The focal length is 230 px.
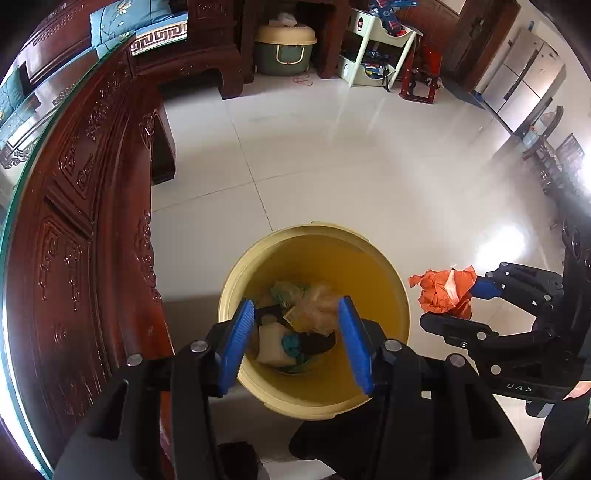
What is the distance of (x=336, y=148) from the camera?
0.823 m

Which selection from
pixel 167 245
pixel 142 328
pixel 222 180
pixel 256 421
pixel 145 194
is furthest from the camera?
pixel 222 180

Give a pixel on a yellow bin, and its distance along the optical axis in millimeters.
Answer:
(384, 273), 347 millimeters

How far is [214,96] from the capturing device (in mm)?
867

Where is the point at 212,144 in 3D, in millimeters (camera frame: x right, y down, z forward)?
(-310, -380, 741)

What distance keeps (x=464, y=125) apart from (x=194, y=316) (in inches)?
83.76

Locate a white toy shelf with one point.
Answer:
[373,51]

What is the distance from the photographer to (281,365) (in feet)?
1.469

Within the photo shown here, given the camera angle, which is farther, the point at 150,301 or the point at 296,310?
the point at 296,310

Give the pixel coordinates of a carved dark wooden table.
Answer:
(85, 229)

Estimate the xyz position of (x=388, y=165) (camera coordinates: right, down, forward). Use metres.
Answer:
(0.374, -0.329, 0.834)

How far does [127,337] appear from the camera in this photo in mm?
177

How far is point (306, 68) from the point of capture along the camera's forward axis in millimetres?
1008

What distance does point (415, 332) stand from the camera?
0.577 m

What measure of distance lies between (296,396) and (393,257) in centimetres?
52.1

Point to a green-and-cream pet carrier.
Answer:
[282, 48]

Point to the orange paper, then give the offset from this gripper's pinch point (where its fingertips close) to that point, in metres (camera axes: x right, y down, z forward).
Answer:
(443,291), offset (0.103, -0.003, 0.002)

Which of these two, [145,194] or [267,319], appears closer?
[145,194]

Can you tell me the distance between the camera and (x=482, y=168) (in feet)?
3.403

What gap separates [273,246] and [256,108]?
2.692ft

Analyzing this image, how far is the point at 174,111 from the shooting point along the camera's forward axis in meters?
0.801

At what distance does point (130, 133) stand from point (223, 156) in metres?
0.444

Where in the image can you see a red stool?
(421,81)
